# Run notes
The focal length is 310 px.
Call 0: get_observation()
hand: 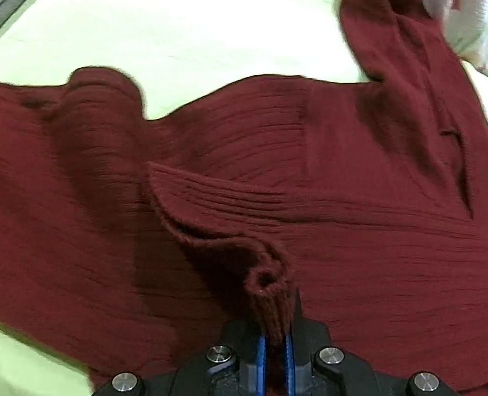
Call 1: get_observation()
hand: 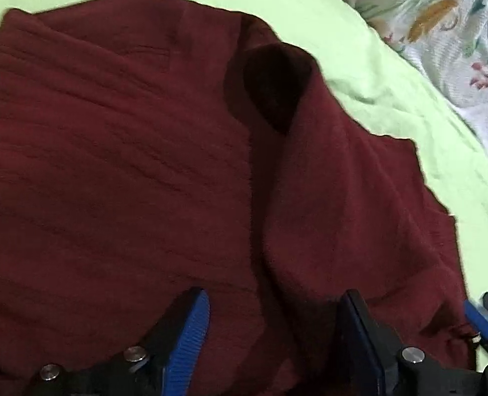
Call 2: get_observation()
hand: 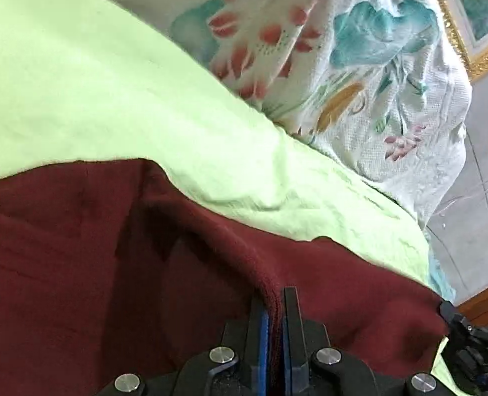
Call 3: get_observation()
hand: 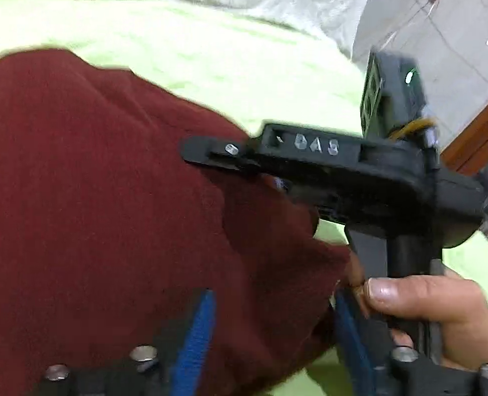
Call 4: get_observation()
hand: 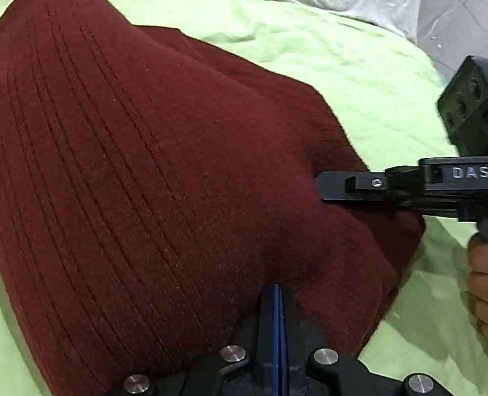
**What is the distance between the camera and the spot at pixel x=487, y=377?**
0.161 m

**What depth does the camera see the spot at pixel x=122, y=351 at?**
0.073 m

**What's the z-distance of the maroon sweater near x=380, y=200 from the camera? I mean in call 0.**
0.172 m

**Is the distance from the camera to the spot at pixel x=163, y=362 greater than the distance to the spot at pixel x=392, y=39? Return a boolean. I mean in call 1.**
false

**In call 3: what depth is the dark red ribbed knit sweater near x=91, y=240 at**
0.141 m

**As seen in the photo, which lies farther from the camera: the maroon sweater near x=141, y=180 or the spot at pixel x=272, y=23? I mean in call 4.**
the spot at pixel x=272, y=23

